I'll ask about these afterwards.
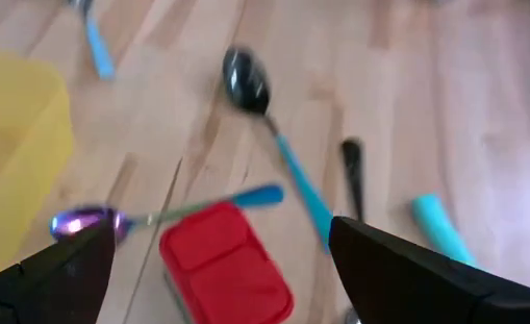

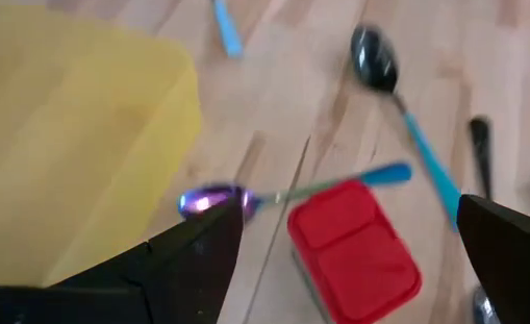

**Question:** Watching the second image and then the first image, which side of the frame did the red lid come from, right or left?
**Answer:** Right.

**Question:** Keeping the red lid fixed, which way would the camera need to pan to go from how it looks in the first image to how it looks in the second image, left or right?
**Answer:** Left.

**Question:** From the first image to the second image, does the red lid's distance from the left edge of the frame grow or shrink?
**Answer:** Grow.

